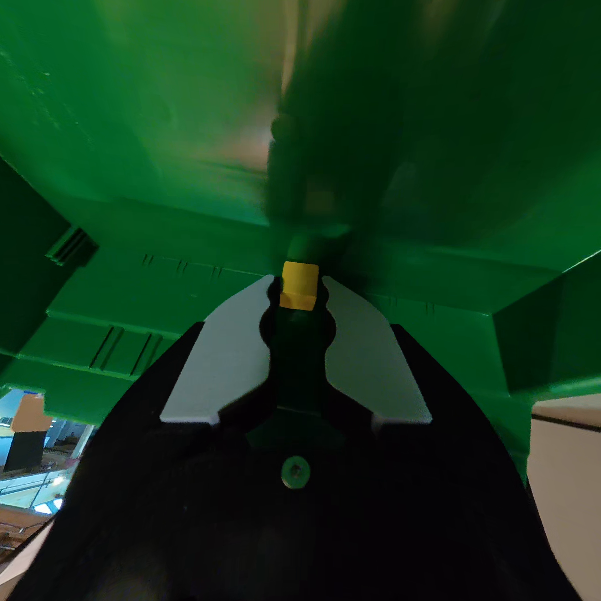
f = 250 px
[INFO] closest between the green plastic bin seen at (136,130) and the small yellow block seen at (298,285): the green plastic bin
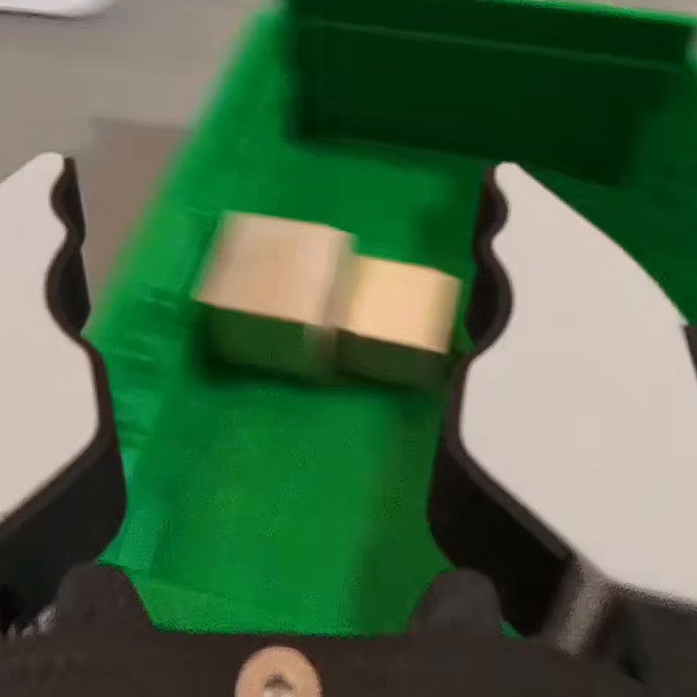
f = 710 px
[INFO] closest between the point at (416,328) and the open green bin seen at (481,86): the point at (416,328)
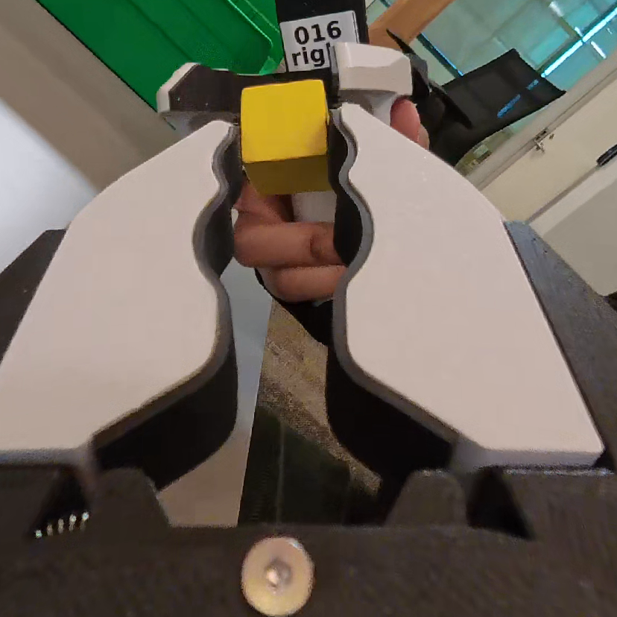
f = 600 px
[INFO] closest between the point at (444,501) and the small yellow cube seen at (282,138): the point at (444,501)
